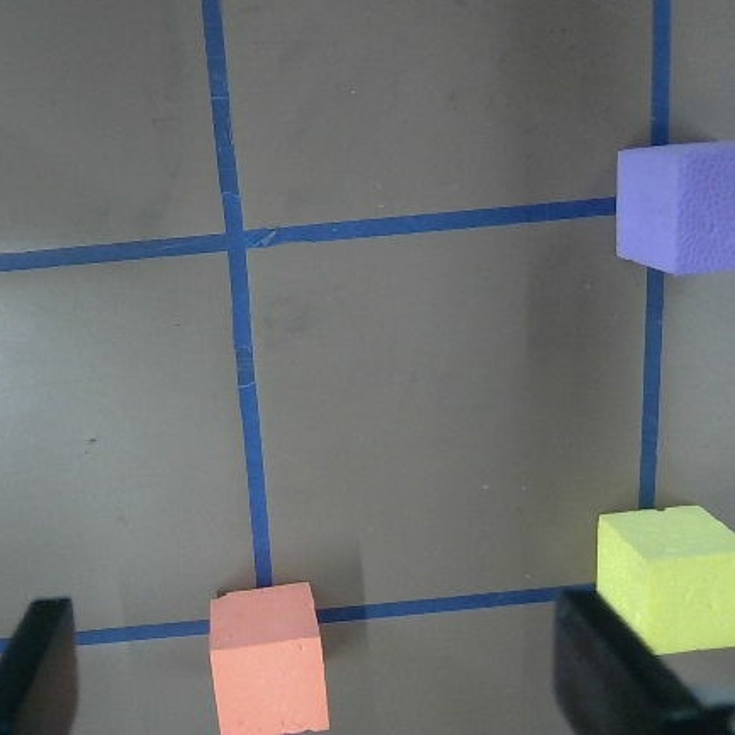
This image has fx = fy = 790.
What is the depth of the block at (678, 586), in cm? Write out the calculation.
Real span ~ 8.1 cm
Endpoints: (671, 507), (684, 651)
Span in the image = sqrt((684 - 671)**2 + (651 - 507)**2) = 145 px
Depth = focal length * real span / span in the image = 790 * 8.1 / 145 = 44.1 cm
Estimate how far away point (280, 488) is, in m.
0.469
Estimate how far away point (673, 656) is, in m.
0.503
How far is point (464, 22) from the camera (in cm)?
41.2
